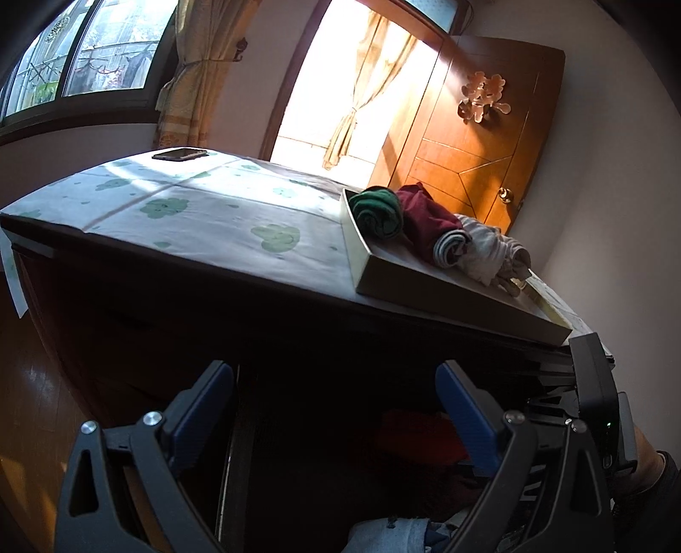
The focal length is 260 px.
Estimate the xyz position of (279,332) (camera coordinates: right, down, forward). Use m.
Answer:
(-0.036, 0.028, 0.175)

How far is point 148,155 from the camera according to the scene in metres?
0.387

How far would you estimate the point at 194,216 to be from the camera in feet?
0.676

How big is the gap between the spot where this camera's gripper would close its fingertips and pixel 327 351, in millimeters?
56

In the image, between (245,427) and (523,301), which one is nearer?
(245,427)

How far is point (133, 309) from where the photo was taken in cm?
15.6

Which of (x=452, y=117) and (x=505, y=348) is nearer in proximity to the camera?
(x=505, y=348)

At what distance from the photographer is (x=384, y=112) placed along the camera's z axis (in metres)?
2.534

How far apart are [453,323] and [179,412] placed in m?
0.193

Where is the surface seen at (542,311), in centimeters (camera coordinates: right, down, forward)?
(30.9, 3.0, 29.2)

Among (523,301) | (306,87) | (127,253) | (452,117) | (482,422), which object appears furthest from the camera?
(306,87)

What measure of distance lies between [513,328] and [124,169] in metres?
0.562

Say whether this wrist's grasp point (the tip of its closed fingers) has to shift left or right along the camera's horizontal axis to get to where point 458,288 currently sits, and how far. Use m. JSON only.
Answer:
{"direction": "right", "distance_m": 0.095}

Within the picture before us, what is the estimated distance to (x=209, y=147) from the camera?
0.904m

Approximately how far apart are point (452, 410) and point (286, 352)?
4.90 inches

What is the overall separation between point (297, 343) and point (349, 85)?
312.7cm

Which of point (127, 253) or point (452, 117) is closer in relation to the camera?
point (127, 253)

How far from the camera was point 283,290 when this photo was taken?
16.3 centimetres

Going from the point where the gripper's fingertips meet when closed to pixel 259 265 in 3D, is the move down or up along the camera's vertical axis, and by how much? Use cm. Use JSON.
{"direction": "up", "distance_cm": 5.2}

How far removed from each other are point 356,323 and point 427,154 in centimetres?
136.1

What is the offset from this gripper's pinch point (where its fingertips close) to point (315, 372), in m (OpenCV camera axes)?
(-0.013, 0.029, 0.066)

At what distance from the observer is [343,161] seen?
9.105ft

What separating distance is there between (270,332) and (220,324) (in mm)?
36

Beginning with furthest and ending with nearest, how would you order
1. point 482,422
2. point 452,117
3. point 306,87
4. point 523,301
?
point 306,87, point 452,117, point 523,301, point 482,422

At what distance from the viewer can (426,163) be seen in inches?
47.58

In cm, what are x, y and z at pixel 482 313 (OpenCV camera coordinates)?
(12.6, 1.9, 19.3)

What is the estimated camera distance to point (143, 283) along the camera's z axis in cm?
14.8
